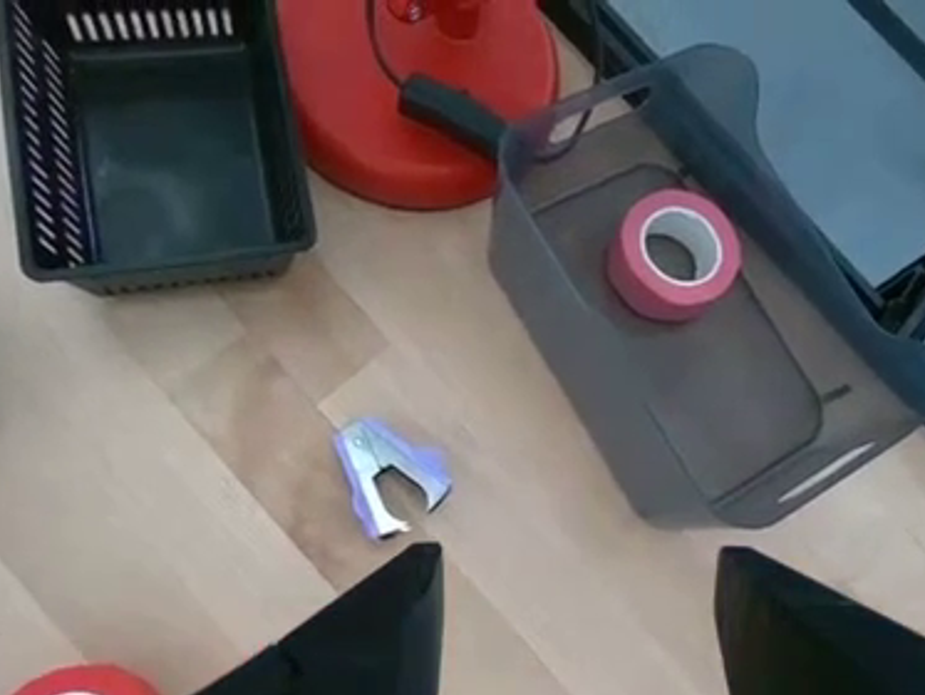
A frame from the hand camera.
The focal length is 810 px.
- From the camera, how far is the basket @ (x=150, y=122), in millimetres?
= 389
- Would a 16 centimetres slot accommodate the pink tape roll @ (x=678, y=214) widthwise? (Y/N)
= Y
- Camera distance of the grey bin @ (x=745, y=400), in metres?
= 0.419
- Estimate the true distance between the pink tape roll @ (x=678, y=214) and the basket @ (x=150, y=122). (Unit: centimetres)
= 26.3
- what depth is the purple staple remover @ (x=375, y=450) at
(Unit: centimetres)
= 36.1
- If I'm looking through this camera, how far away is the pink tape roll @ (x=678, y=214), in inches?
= 15.9
